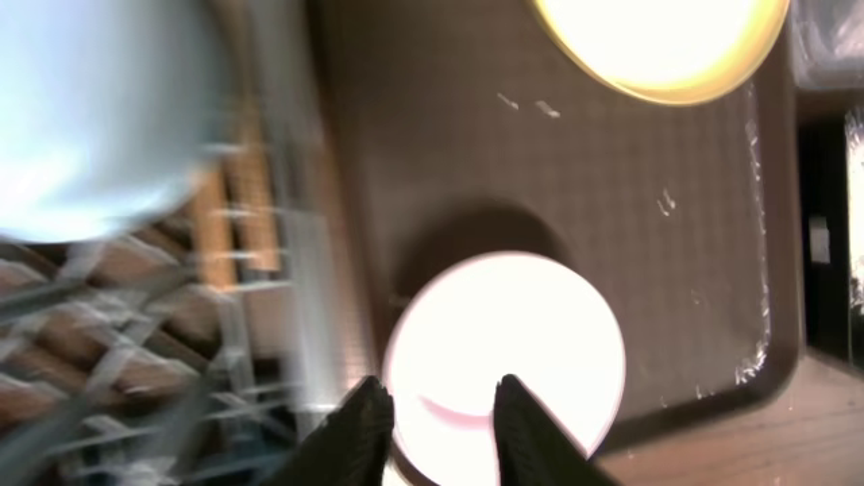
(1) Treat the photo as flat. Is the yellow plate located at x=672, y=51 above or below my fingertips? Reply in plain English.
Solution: The yellow plate located at x=672, y=51 appears above the fingertips in the photo.
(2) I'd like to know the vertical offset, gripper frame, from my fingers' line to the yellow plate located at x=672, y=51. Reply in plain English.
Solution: 6.0 cm up in the wrist view.
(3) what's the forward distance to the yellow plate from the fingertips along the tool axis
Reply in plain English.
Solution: Around 22.8 cm forward.
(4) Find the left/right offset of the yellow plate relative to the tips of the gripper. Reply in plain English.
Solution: Roughly 14.9 cm to the right for the yellow plate.
